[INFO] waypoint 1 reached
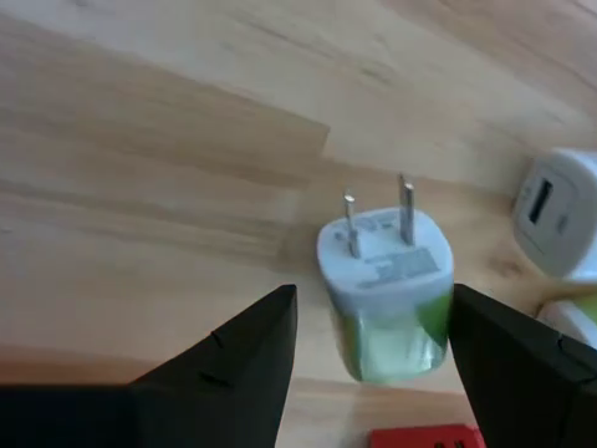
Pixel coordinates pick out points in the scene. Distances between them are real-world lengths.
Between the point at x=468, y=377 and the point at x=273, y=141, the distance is seven centimetres.
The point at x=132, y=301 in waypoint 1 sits twelve centimetres from the camera.
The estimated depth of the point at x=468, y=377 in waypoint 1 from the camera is nine centimetres.
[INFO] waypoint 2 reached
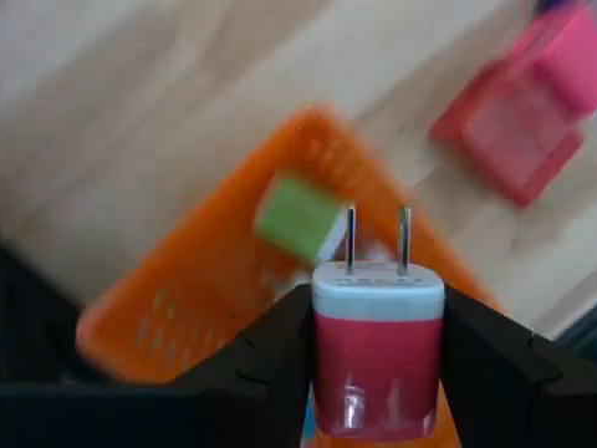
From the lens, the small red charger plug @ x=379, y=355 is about eight centimetres away.
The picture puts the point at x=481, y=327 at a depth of seven centimetres.
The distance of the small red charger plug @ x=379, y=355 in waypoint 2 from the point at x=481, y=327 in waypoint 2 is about two centimetres.
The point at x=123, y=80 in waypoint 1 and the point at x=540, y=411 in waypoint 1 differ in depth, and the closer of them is the point at x=540, y=411 in waypoint 1.
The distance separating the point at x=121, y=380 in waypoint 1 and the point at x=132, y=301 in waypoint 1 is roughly three centimetres.
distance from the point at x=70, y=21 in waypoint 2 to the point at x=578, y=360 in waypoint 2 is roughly twenty centimetres
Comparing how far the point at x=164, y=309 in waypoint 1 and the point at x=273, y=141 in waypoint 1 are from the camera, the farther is the point at x=164, y=309 in waypoint 1.
